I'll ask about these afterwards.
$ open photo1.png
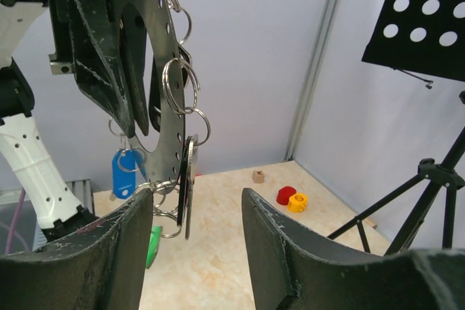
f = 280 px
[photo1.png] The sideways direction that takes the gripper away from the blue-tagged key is right.
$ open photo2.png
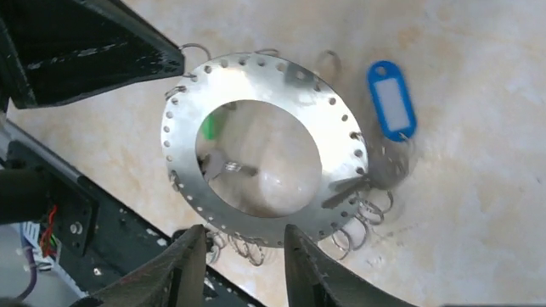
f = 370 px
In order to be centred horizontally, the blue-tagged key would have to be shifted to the left.
